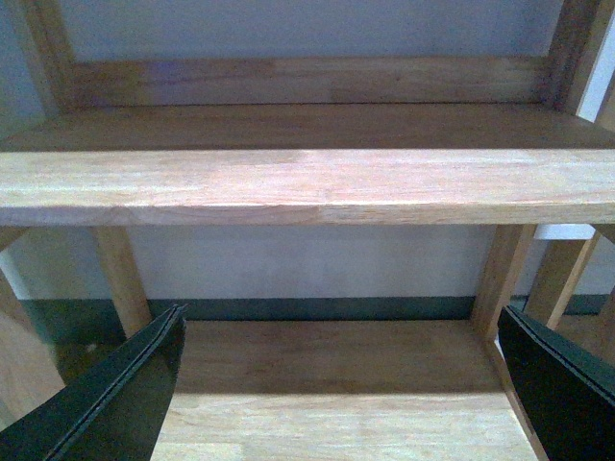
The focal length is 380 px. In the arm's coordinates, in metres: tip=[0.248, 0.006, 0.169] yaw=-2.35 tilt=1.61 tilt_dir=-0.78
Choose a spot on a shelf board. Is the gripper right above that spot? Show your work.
Shelf board: pixel (307, 187)
Spot straight below the gripper: (336, 448)
Error right in the image ~ -0.010 m
Error up in the image ~ 0.194 m
Image right, in the arm's axes = (cos(yaw), sin(yaw)) = (cos(-2.35), sin(-2.35)) = (-0.703, -0.711)
Image up, in the arm's axes = (-sin(yaw), cos(yaw)) = (0.711, -0.703)
Move = error right * image right + error up * image up = -0.010 * (-0.703, -0.711) + 0.194 * (0.711, -0.703) = (0.145, -0.129) m
Target = tip + move = (0.248, 0.006) + (0.145, -0.129) = (0.393, -0.123) m
Length of the move = sqrt(0.145**2 + (-0.129)**2) = 0.194 m
Lined up (within 0.02 m)? 0.194 >= 0.02, so no
